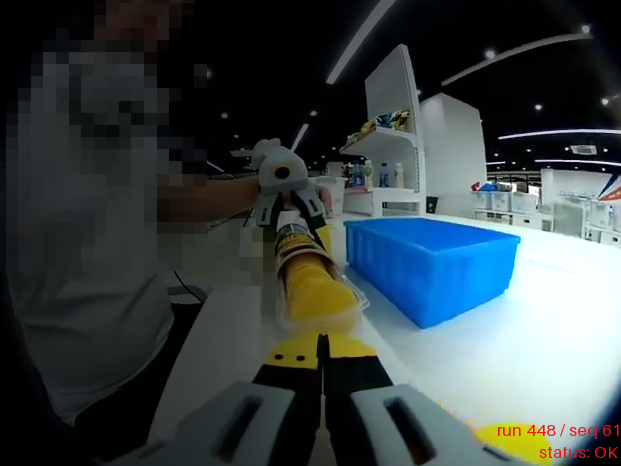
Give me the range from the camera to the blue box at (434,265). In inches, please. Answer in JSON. {"value_in": 5.4}
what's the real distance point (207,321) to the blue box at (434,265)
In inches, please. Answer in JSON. {"value_in": 8.4}
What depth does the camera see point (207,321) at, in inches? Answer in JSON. {"value_in": 7.2}
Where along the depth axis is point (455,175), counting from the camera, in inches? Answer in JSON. {"value_in": 90.9}
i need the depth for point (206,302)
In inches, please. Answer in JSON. {"value_in": 8.8}
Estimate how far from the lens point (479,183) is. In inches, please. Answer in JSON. {"value_in": 83.4}
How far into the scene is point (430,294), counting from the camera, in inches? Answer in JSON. {"value_in": 5.7}
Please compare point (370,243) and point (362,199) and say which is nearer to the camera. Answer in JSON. {"value": "point (370,243)"}
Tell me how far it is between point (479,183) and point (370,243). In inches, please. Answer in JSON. {"value_in": 116.4}
